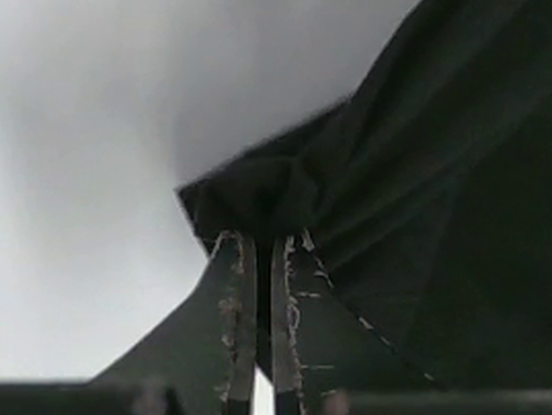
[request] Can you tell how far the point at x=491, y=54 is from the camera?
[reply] About 0.191 metres
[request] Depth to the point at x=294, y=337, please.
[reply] About 0.094 metres
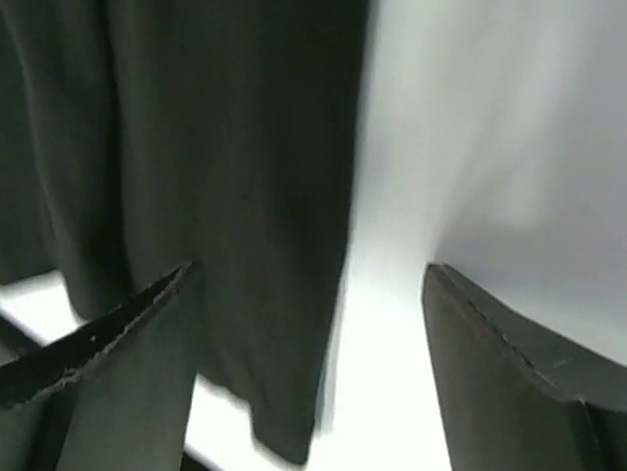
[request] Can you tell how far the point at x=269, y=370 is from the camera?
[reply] About 0.208 metres
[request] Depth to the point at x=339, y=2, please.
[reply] About 0.133 metres
